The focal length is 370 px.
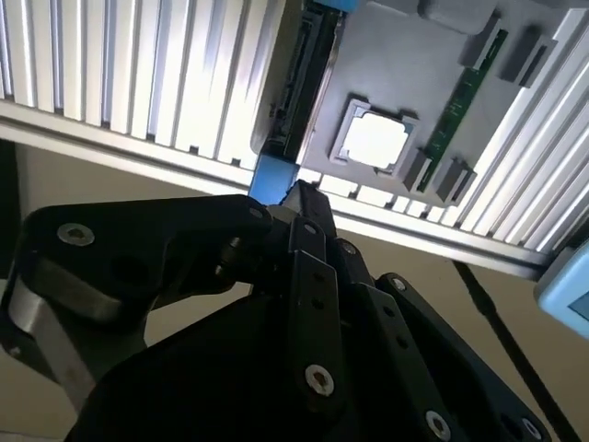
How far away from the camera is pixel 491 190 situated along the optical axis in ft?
1.171

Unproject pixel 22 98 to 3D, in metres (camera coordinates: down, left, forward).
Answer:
(-0.107, 0.241, 0.320)

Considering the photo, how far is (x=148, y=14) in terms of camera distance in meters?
0.283

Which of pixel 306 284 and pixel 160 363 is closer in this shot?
pixel 160 363

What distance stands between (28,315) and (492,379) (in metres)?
0.106

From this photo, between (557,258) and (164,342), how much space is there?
43.1 cm

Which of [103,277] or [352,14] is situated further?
[352,14]

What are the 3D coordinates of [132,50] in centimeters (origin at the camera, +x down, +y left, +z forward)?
(-14.0, 13.3, 29.8)

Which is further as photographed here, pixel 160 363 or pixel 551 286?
pixel 551 286

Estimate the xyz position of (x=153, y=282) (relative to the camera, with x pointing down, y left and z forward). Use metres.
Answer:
(0.013, 0.028, 0.073)

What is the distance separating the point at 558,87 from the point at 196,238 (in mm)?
346

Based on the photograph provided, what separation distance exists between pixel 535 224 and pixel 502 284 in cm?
9.6

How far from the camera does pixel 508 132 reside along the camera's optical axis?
32.6 cm

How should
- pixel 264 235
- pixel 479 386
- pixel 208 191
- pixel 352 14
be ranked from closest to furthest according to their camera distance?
pixel 479 386 < pixel 264 235 < pixel 352 14 < pixel 208 191

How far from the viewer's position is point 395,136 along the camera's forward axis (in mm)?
312

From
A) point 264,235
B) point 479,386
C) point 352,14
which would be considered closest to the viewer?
point 479,386

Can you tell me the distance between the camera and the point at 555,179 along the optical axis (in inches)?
13.72

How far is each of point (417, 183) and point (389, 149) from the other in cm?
4.0

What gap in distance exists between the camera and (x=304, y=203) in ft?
0.483

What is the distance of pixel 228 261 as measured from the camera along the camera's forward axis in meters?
0.106

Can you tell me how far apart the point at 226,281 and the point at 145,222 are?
0.103 ft

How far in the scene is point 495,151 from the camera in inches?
13.20

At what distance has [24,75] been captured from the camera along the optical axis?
1.017 ft
